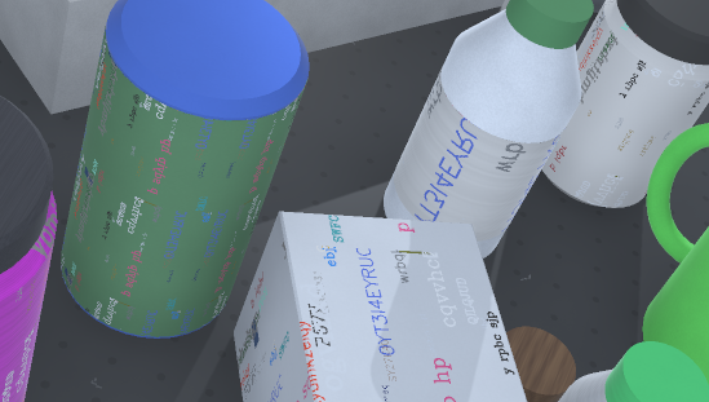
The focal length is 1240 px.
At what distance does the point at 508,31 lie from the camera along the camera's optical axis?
1.535ft

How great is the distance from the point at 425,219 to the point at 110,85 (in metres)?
0.175

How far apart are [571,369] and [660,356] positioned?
0.278ft

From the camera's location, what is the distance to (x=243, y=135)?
0.384m

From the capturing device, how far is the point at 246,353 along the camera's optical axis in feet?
1.480

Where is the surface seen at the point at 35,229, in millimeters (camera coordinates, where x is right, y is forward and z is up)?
(-85, 330, -8)

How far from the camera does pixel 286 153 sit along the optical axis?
54.7 cm

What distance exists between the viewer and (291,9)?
56.6 centimetres

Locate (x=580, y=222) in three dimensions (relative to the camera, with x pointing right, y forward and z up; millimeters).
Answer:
(104, 574, -10)

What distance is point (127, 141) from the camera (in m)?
0.390

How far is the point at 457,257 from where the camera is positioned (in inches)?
16.99

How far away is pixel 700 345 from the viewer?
1.636 feet

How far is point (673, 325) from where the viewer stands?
0.512 metres

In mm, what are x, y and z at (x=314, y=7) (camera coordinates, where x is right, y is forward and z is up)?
(-19, 575, 90)
